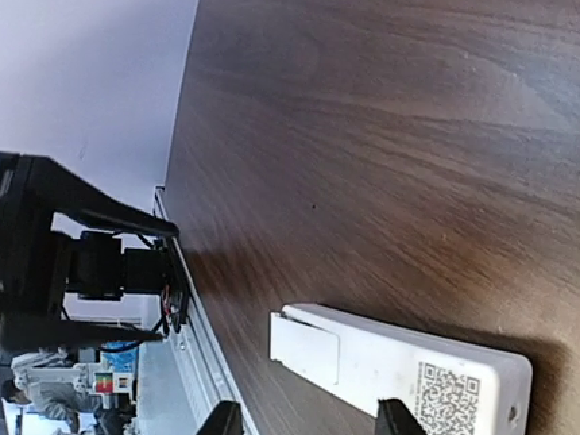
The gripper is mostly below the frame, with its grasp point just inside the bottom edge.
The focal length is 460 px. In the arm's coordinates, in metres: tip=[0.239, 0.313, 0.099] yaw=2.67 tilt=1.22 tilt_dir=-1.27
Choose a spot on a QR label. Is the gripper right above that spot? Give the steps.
QR label: pixel (447, 401)
Spot straight below the gripper: (491, 388)
Offset right in the picture ≈ -0.019 m
Offset up in the picture ≈ -0.005 m
Picture right, in the arm's axes = (cos(yaw), sin(yaw)) = (cos(2.67), sin(2.67)) = (-0.891, 0.454)
Picture up, in the arm's axes = (-sin(yaw), cos(yaw)) = (-0.454, -0.891)
Move = offset right * picture right + offset up * picture up = -0.019 * (-0.891, 0.454) + (-0.005) * (-0.454, -0.891) = (0.019, -0.004) m
Target = tip + move = (0.239, 0.313) + (0.019, -0.004) = (0.258, 0.309) m
Distance to move = sqrt(0.019^2 + (-0.004)^2) = 0.019 m
Lined up (within 0.02 m)? 0.019 < 0.02, so yes
